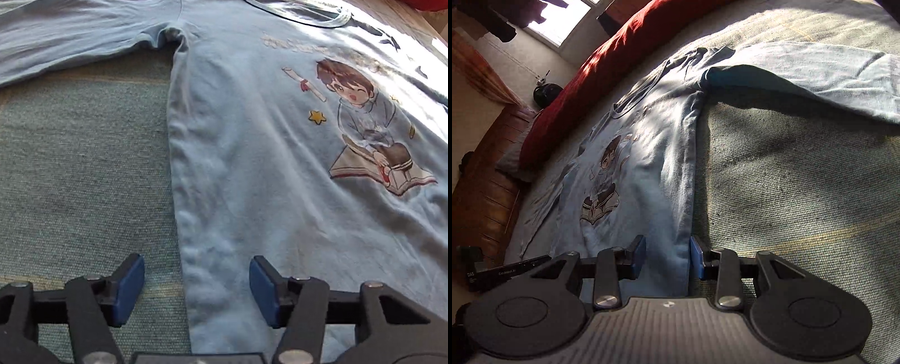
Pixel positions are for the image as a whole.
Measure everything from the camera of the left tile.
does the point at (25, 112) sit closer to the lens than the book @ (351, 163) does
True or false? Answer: true
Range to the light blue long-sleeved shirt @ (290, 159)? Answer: 22.6 cm
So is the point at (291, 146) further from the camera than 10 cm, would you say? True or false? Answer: true
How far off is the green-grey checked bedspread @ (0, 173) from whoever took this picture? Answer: 15.6 cm
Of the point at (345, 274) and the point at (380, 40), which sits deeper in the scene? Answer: the point at (380, 40)
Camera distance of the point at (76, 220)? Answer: 15.9 cm
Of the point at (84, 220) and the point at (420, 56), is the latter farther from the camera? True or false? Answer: true
